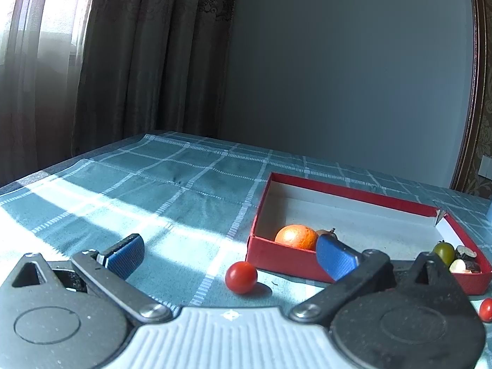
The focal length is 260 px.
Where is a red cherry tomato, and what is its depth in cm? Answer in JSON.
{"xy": [240, 274], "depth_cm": 19.3}
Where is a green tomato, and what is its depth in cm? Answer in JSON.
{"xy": [443, 249], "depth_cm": 22.8}
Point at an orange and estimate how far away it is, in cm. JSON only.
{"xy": [300, 237], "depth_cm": 22.0}
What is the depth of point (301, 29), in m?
1.103
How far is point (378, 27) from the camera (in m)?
0.935
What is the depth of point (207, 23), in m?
1.090
